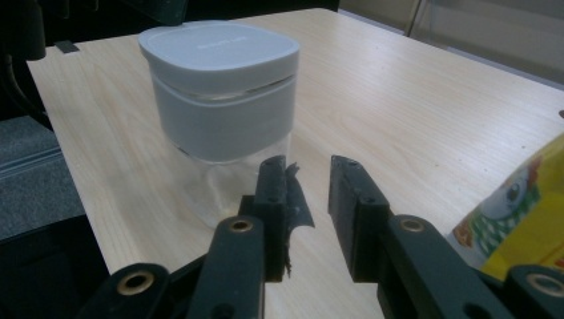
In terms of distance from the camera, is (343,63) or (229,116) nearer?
(229,116)

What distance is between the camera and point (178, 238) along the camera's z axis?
19.6cm

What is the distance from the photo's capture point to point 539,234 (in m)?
0.121

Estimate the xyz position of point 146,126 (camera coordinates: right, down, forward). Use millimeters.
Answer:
(-135, -32, 289)

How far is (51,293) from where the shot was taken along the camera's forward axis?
283 millimetres

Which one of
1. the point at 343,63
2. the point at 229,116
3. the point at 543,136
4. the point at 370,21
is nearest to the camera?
the point at 229,116

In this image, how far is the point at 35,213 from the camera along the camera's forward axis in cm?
94.5

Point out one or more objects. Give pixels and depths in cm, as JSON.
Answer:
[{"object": "lid", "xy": [220, 45], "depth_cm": 15.2}]

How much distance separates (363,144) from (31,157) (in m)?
1.353

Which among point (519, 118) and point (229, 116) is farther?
point (519, 118)

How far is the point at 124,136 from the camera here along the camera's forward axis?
0.902ft

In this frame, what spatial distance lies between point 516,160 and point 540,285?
1.011 ft

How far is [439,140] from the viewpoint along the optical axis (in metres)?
0.305

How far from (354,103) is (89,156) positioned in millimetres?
283

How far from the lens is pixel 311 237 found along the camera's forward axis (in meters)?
0.202

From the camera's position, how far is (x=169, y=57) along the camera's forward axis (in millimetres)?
137

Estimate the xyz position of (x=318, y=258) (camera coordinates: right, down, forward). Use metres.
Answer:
(0.024, 0.066, 0.191)

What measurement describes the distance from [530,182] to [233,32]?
169mm
